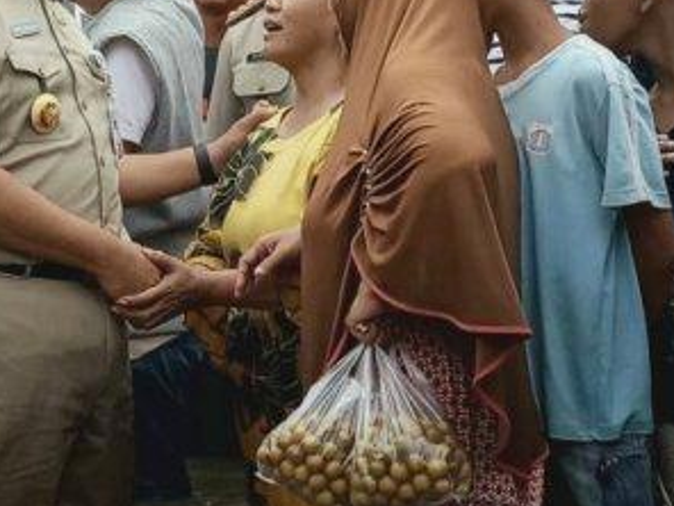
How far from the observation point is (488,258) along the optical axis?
12.8 ft

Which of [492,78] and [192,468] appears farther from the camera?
[192,468]

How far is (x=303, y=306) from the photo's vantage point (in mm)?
4315

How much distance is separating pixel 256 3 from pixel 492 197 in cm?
233

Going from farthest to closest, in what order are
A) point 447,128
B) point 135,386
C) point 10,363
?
point 135,386
point 10,363
point 447,128

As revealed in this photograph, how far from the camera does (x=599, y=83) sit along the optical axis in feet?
14.1

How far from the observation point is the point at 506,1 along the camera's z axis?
4439 millimetres

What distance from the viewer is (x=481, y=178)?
390 cm

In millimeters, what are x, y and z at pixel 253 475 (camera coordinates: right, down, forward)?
(-240, 640, 5455)

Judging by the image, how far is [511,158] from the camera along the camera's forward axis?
13.7 ft

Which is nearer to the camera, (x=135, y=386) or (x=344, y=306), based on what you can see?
(x=344, y=306)

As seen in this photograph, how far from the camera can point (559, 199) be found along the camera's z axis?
4.32 metres

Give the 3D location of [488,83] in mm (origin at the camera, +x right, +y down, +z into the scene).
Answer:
(329, -370, 4138)

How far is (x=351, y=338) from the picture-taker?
413cm

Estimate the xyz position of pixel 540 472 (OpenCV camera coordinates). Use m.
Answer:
(0.45, 0.49, 4.25)

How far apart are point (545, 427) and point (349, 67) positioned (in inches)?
36.7

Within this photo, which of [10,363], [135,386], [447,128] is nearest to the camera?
[447,128]

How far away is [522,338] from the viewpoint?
395 centimetres

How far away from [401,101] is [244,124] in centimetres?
157

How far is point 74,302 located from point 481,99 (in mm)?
1255

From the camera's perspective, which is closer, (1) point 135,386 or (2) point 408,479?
(2) point 408,479

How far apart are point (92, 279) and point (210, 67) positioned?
231 cm

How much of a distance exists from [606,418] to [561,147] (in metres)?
0.62
